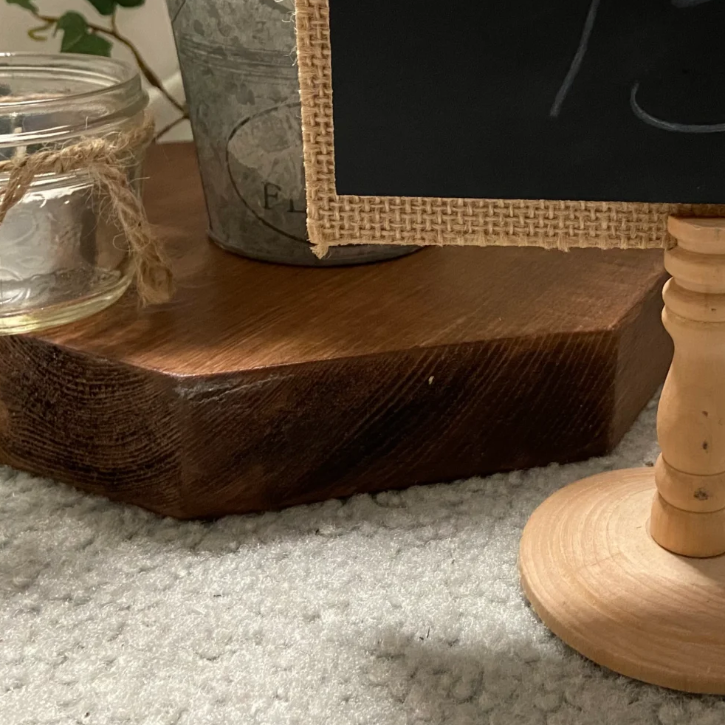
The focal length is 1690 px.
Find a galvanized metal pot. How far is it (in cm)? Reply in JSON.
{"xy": [244, 100], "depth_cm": 48.5}
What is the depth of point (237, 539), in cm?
43.1
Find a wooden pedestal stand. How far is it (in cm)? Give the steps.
Pixel: (696, 521)
Endpoints: (687, 222), (701, 689)
Size in pixels = sqrt((701 - 687)**2 + (689 - 222)**2) = 467 px
Real size ~ 11.1 cm
Depth = focal length * real size / size in pixels = 1690 * 11.1 / 467 = 40.2 cm
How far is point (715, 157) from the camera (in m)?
0.375
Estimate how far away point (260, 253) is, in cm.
50.3
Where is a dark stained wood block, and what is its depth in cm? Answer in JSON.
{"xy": [311, 373], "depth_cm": 43.6}
